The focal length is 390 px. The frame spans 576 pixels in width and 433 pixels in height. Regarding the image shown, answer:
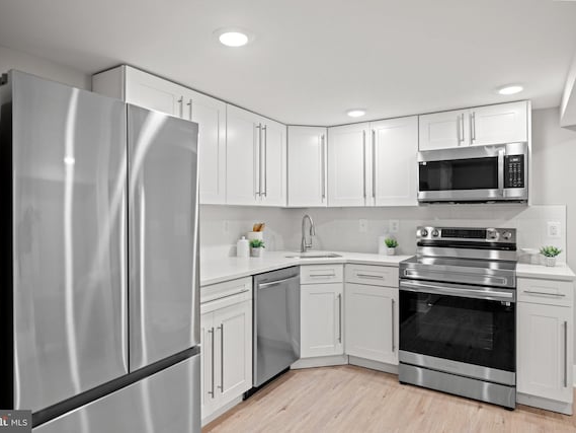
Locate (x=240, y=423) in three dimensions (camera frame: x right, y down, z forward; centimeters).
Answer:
(-30, 132, 251)

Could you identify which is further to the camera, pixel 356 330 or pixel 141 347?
pixel 356 330

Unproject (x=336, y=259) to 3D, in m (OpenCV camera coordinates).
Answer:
(0.42, 0.37, 3.44)

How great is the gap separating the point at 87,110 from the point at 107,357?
0.90m

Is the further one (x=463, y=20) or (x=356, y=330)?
(x=356, y=330)

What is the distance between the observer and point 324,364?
3.46m

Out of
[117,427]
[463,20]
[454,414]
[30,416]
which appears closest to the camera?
[30,416]

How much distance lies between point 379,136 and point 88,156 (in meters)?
2.76

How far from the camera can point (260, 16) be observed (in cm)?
174

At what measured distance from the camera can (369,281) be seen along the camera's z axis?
3313 mm

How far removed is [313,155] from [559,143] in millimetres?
2056

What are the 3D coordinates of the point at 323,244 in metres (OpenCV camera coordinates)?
(0.38, 0.31, 4.23)

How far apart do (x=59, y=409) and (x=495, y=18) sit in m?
2.32

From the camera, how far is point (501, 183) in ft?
9.86

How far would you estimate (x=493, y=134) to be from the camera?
10.1ft

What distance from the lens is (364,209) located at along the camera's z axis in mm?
4001

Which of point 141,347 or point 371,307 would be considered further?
point 371,307

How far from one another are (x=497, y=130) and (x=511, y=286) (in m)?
1.21

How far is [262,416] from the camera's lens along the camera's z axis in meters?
2.60

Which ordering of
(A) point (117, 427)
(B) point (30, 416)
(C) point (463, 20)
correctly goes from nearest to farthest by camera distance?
(B) point (30, 416) → (A) point (117, 427) → (C) point (463, 20)

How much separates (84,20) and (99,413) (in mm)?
1653

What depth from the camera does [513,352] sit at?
272cm

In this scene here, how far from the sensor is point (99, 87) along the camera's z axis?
7.81 feet
